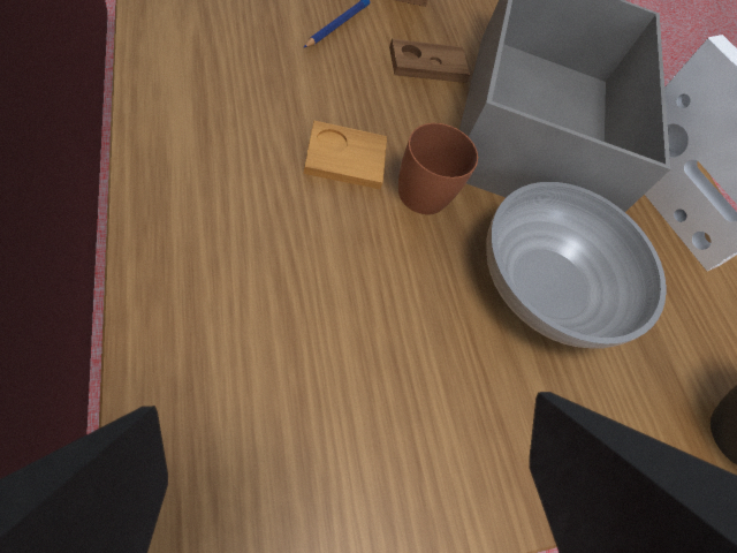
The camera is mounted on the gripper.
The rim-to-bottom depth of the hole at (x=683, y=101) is 0.008 metres.
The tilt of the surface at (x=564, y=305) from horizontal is 0 degrees.
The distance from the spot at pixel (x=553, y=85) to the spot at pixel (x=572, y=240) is 0.227 metres.
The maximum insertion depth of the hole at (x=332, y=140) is 0.003 metres.
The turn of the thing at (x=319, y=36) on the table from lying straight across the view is 57 degrees.
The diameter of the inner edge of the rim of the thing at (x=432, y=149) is 0.059 metres.
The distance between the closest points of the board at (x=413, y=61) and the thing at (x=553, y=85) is 0.005 metres.
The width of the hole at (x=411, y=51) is 0.023 metres.
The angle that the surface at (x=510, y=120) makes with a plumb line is 0 degrees.
